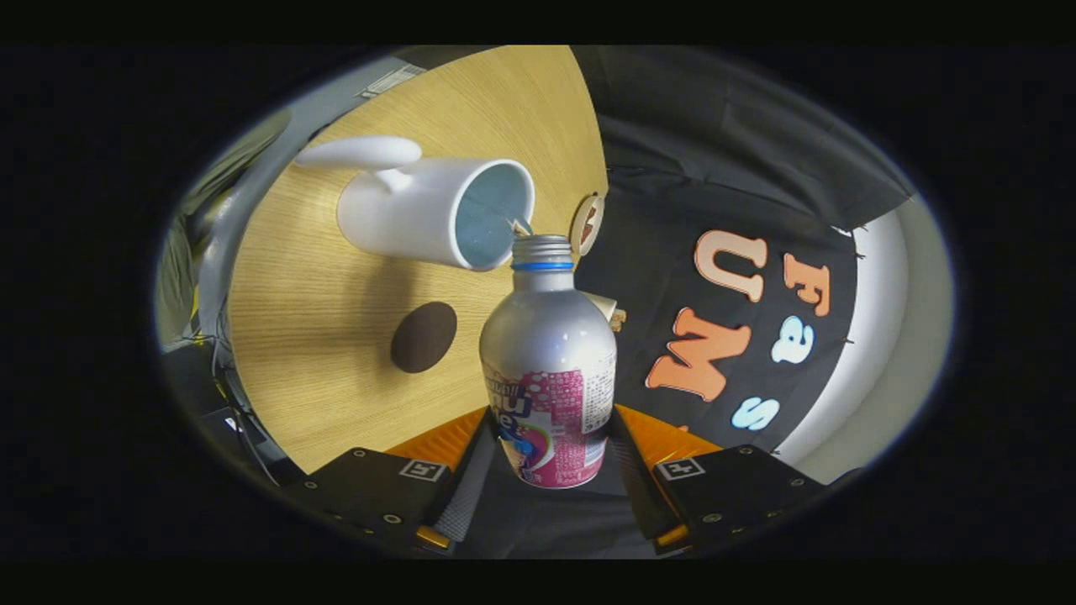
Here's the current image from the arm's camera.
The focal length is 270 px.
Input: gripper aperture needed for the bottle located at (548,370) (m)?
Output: 0.06 m.
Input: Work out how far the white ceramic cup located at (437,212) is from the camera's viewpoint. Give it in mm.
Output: 115 mm.
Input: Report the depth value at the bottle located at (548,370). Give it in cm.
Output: 11 cm.
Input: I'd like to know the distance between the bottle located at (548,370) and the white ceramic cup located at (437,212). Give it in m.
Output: 0.10 m.
